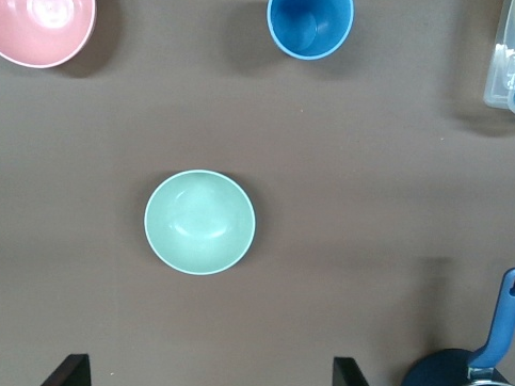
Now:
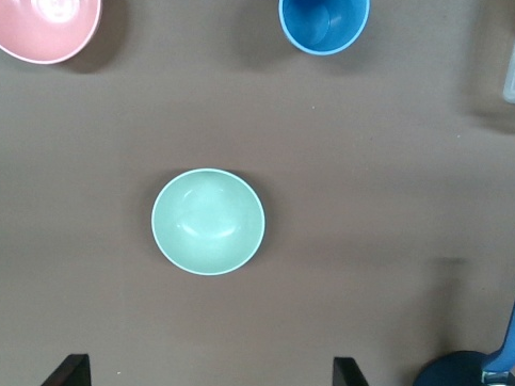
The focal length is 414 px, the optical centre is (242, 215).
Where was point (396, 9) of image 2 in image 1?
[380, 16]
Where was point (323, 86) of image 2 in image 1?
[311, 90]
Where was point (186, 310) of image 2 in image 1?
[178, 311]
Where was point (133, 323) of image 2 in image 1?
[126, 324]
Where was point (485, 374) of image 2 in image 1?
[471, 371]
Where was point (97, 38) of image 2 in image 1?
[91, 43]
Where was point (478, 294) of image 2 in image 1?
[463, 293]
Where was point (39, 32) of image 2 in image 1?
[35, 37]
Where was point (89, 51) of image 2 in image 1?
[83, 56]
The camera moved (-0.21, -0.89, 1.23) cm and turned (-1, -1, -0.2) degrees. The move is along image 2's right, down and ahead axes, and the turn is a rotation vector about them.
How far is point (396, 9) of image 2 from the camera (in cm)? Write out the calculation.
Same point in image 1: (380, 16)
Lens distortion: small
Without the rotation = (380, 16) rotated by (1, 1, 0.2) degrees = (390, 6)
Parallax in x = 390 - 396 = -6 px, too small to triangulate
Depth ≈ 47.1 cm
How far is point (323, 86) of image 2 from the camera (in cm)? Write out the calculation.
Same point in image 1: (311, 90)
Lens distortion: small
Without the rotation = (311, 90) rotated by (1, 1, 0.2) degrees = (319, 82)
Parallax in x = 319 - 323 = -4 px, too small to triangulate
Depth ≈ 49.8 cm
